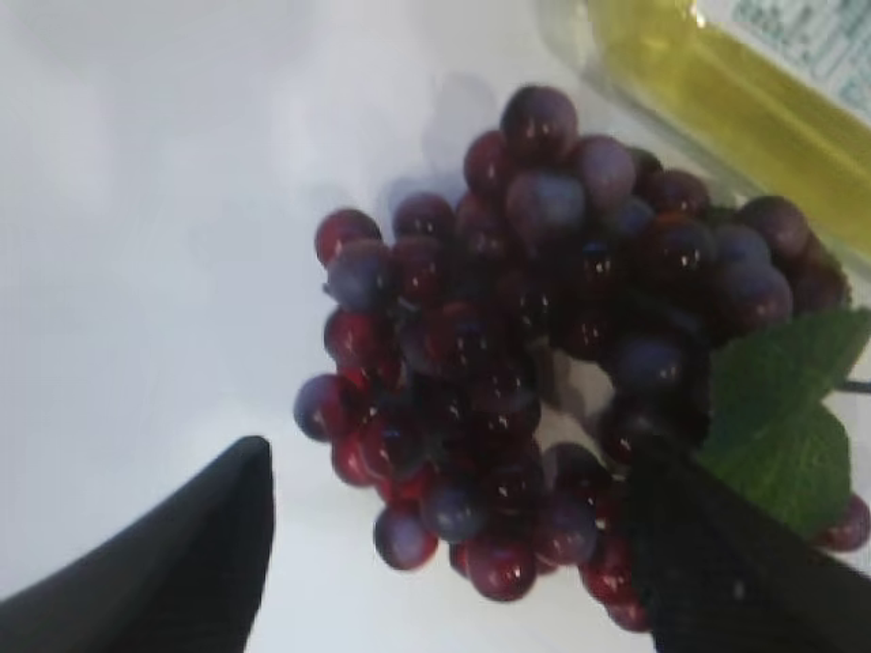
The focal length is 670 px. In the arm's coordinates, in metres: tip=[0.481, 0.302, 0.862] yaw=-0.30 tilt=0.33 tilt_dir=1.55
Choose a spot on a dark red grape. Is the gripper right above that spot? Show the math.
Dark red grape: pixel (517, 380)
Going straight down, the gripper lands at: (465, 416)
Error right in the image: about 0.013 m
Error up in the image: about 0.011 m
Image right, in the arm's axes = (cos(yaw), sin(yaw)) = (cos(-0.30), sin(-0.30)) = (0.955, -0.296)
Image up, in the arm's axes = (-sin(yaw), cos(yaw)) = (0.296, 0.955)
Move = error right * image right + error up * image up = 0.013 * (0.955, -0.296) + 0.011 * (0.296, 0.955) = (0.016, 0.007) m
Target = tip + move = (0.481, 0.302) + (0.016, 0.007) = (0.497, 0.309) m
Distance to move = sqrt(0.016^2 + 0.007^2) = 0.017 m
Lined up (within 0.02 m)? 0.017 < 0.02, so yes
